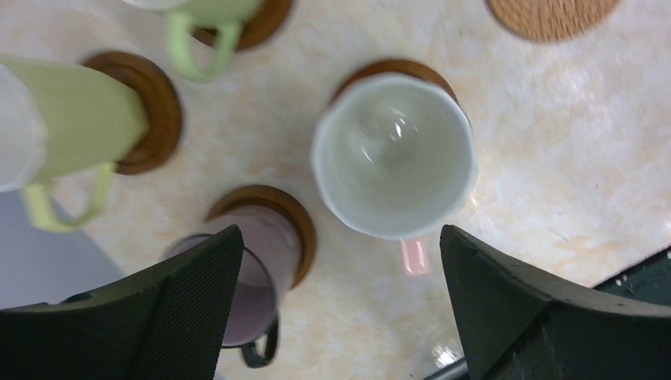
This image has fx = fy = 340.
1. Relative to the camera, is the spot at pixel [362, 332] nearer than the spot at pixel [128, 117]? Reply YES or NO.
NO
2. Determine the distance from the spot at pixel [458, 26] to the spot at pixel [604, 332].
about 256 millimeters
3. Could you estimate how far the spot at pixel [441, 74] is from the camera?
about 270 millimeters
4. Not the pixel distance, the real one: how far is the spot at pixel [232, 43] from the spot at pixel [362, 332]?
about 284 millimeters
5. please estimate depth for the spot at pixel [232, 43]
about 251 millimeters
